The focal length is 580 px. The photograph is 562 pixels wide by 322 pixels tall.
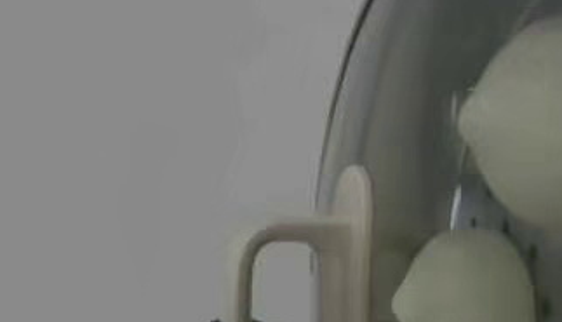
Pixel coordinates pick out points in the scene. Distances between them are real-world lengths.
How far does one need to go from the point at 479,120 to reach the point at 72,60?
38.7cm

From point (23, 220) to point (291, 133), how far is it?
25.8cm

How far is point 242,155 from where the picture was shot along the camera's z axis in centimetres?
52.8

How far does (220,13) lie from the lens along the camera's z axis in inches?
20.17

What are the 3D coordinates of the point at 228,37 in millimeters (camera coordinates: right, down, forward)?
(-48, -108, 513)

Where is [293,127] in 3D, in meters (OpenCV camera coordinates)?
(0.009, -0.029, 0.522)

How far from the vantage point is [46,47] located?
1.658 feet

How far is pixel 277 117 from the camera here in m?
0.521

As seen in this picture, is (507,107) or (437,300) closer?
(507,107)

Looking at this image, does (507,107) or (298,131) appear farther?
(298,131)

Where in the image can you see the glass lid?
[418, 77]

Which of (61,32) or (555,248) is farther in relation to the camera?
(61,32)

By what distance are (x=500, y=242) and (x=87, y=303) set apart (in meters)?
0.375

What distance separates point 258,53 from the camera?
20.29 inches

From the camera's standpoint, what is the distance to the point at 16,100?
1.647ft

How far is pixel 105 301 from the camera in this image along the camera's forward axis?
507 millimetres

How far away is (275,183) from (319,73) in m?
0.105

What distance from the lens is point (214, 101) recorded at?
519 millimetres
